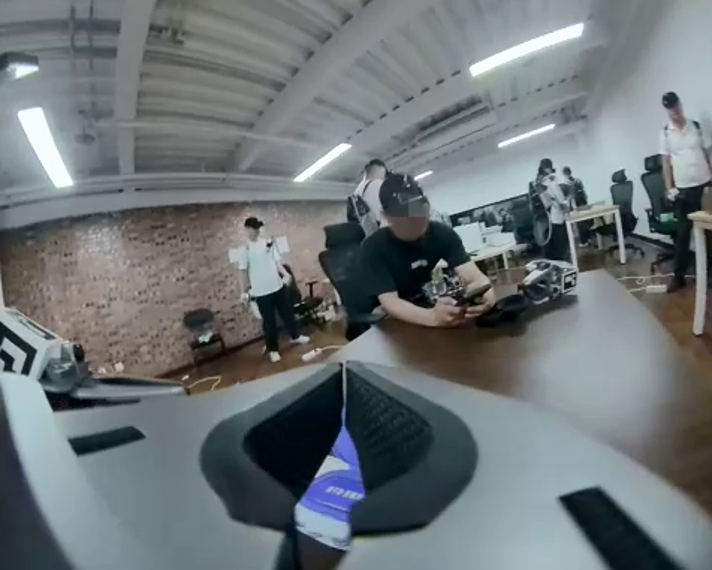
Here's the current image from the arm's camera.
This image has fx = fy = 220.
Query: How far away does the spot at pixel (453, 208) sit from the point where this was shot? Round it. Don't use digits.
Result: sixteen feet
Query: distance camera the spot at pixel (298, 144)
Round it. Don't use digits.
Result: eight feet
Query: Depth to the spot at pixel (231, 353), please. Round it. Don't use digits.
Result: ten feet
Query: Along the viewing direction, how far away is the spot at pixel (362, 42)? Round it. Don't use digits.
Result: four feet
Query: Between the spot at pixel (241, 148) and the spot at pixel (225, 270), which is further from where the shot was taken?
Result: the spot at pixel (225, 270)
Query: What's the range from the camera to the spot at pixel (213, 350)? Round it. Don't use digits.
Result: ten feet
